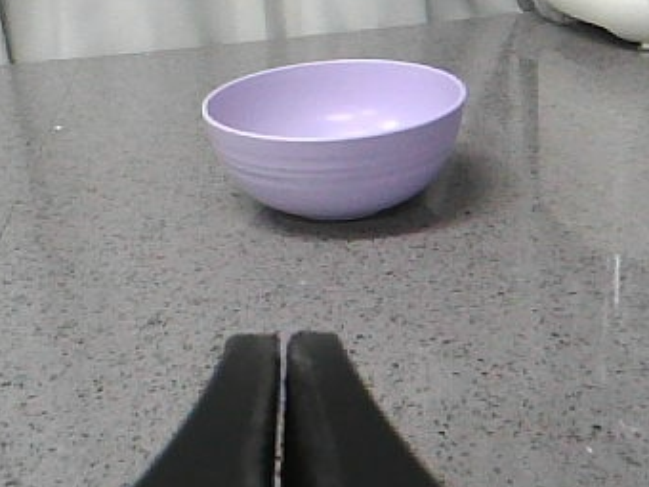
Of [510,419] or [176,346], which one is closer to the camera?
[510,419]

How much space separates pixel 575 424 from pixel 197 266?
0.637 ft

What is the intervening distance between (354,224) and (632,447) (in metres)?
0.20

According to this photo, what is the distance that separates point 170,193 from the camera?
536mm

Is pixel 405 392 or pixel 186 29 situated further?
pixel 186 29

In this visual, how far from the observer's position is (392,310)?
1.323 feet

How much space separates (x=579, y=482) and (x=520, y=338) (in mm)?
82

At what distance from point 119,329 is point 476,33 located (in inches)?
20.62

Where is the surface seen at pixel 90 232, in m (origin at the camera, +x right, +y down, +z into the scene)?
(-0.122, -0.006, 0.497)

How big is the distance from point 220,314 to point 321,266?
5.8 centimetres

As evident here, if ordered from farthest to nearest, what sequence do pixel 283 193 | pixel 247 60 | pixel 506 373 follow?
pixel 247 60, pixel 283 193, pixel 506 373

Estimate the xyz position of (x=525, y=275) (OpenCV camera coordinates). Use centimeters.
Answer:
(8.7, 1.4, 42.4)

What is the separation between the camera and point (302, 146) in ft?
1.40

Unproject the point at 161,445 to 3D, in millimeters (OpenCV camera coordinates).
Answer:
(-56, 69, 331)

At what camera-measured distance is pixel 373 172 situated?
0.44 m

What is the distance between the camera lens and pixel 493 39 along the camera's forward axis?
80.8 centimetres

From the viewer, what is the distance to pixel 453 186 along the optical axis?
520mm

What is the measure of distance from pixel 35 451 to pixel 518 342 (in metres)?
0.18

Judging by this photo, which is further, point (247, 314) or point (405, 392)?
point (247, 314)

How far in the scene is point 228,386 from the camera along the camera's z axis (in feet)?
0.34

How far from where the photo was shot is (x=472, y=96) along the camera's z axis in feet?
2.18

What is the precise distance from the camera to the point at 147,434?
33.7 cm

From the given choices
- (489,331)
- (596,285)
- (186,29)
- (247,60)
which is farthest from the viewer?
(186,29)
